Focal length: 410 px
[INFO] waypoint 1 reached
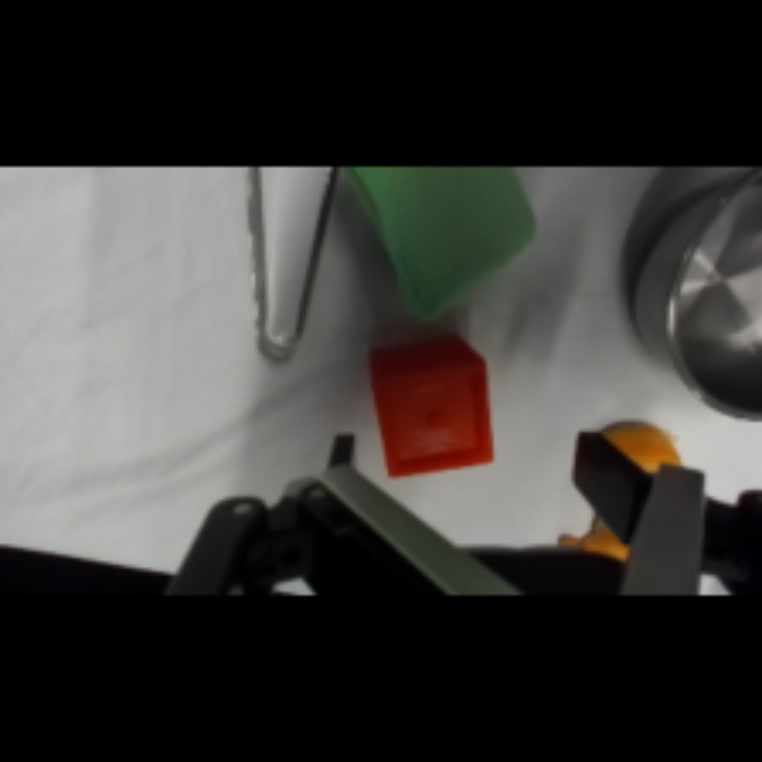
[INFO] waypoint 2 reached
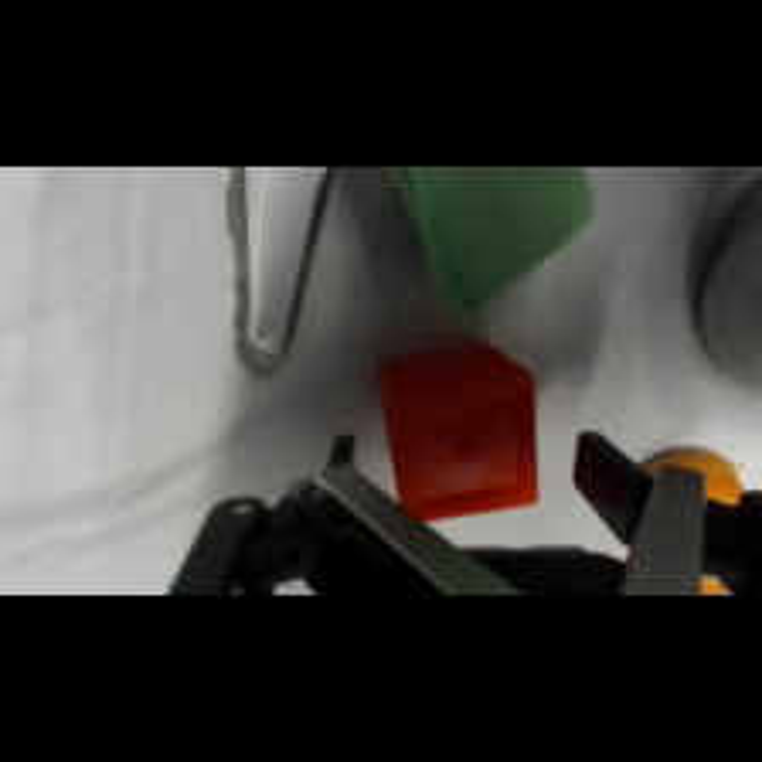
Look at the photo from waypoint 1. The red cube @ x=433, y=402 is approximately 5cm in width.
